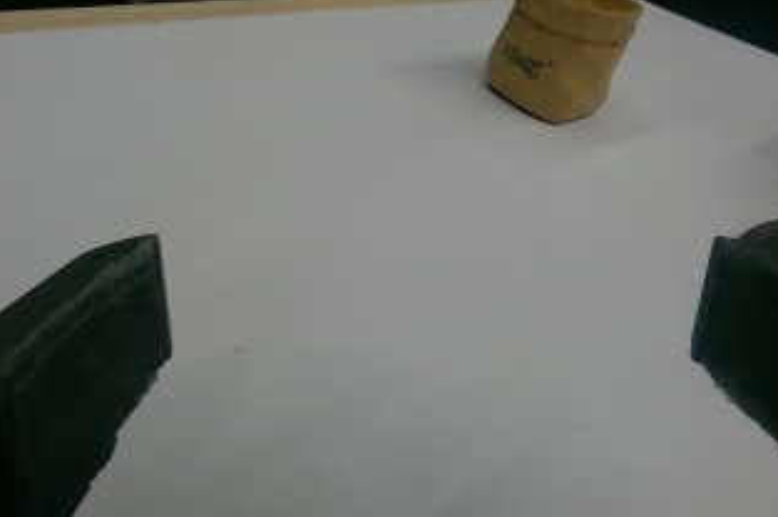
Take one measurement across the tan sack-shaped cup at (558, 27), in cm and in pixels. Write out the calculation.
Real size ~ 7.6 cm
Endpoints: (512, 8), (622, 54)
Size in the image = sqrt((622 - 512)**2 + (54 - 8)**2) = 119 px
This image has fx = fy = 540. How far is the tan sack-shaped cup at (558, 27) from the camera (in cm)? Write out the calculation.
Distance from the camera = focal length * real size / size in the image = 540 * 7.6 / 119 = 34.5 cm
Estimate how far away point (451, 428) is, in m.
0.176
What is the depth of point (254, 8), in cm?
45.1
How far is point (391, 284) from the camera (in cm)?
22.2
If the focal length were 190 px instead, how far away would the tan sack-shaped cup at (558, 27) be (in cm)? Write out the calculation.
Distance from the camera = focal length * real size / size in the image = 190 * 7.6 / 119 = 12.1 cm
